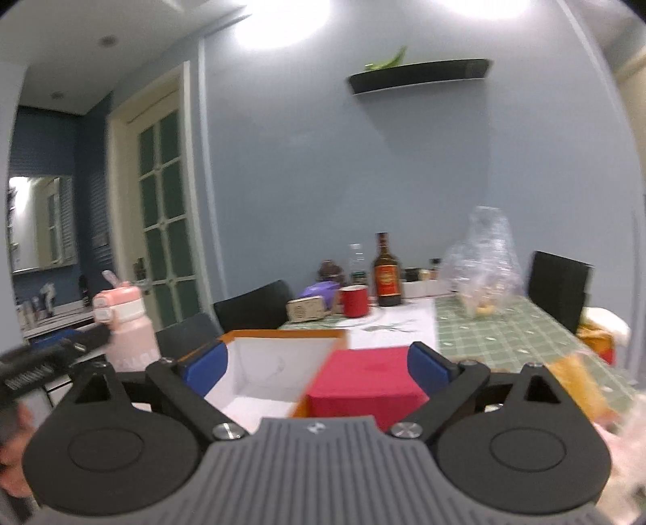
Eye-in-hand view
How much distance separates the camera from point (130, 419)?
approx. 5 cm
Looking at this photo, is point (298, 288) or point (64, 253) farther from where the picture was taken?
point (64, 253)
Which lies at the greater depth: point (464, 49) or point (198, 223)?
point (198, 223)
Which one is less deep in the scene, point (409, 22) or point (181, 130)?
point (409, 22)
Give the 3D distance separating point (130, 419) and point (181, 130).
approx. 171 cm
